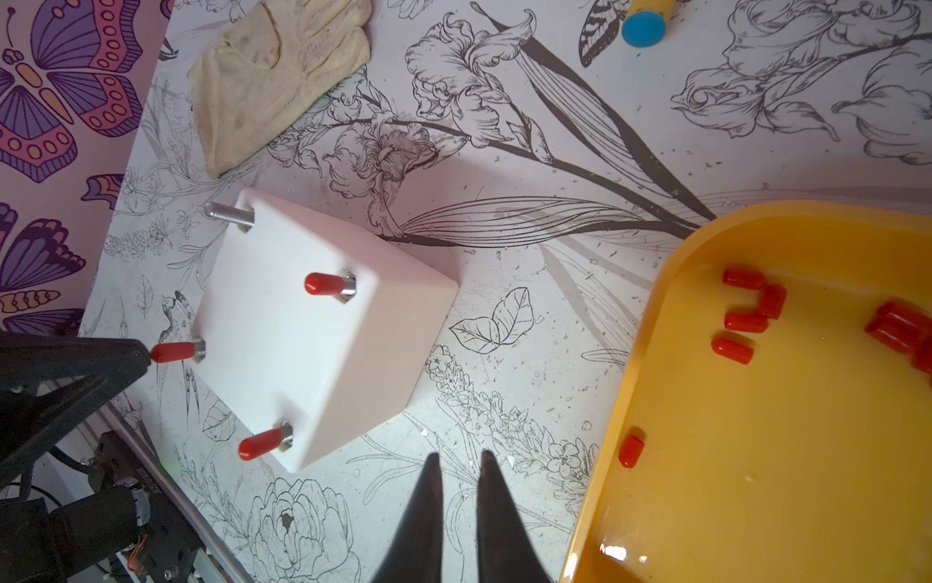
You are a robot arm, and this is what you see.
1. For the TCP to reach the yellow tray at (651, 323), what translation is needed in the TCP frame? A rough figure will do.
right 9 cm, up 1 cm and forward 6 cm
2. Tell me the sideways offset of the sleeve at (171, 351) relative to the end effector. A rough figure will do.
left 16 cm
3. What's the left-right separation from the fingertips to the cream glove at (272, 76)? A rough figure will do.
left 19 cm
